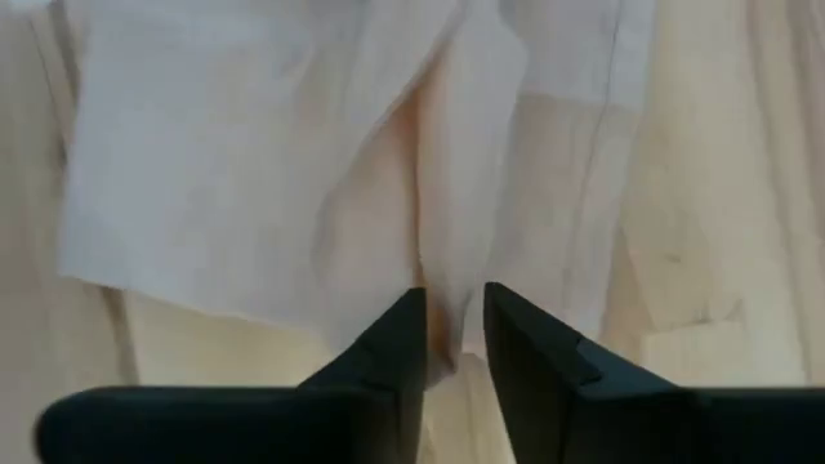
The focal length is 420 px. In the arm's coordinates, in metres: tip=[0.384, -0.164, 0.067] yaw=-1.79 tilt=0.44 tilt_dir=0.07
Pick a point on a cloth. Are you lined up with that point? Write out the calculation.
Cloth: at (342, 150)
Spot straight below the gripper: (461, 293)
Error right in the image ~ -0.046 m
Error up in the image ~ 0.057 m
Image right, in the arm's axes = (cos(yaw), sin(yaw)) = (cos(-1.79), sin(-1.79)) = (-0.217, -0.976)
Image up, in the arm's axes = (-sin(yaw), cos(yaw)) = (0.976, -0.217)
Move = error right * image right + error up * image up = -0.046 * (-0.217, -0.976) + 0.057 * (0.976, -0.217) = (0.066, 0.033) m
Goal = tip + move = (0.384, -0.164) + (0.066, 0.033) = (0.450, -0.131) m
Length of the move = sqrt(0.066**2 + 0.033**2) = 0.074 m
Lined up (within 0.02 m)? 0.074 >= 0.02, so no
